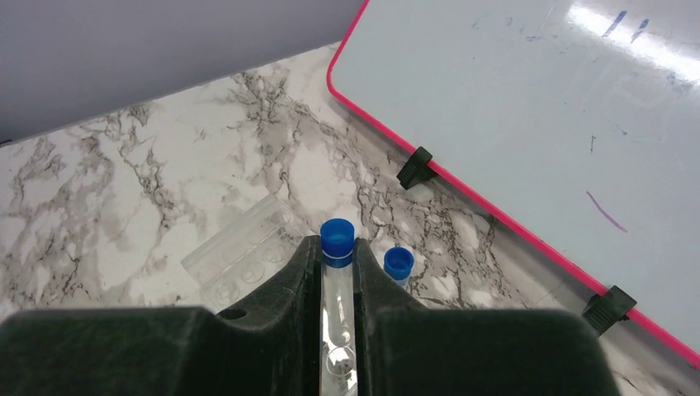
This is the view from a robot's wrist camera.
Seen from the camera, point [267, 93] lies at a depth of 38.6 centimeters.
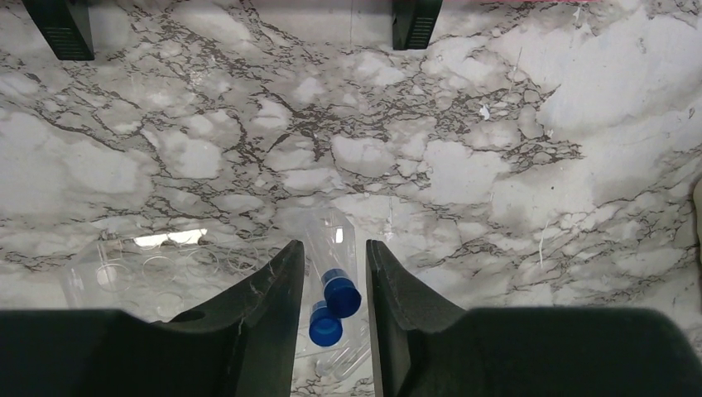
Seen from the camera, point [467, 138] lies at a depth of 22.7 centimeters.
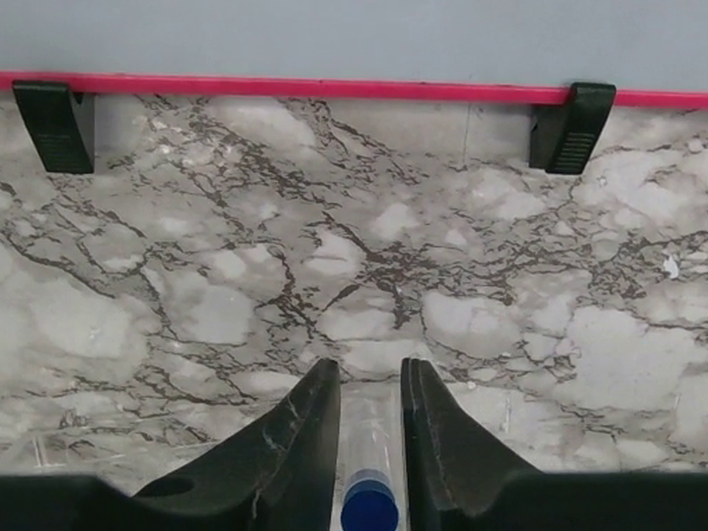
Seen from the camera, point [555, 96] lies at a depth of 17.8 centimeters.
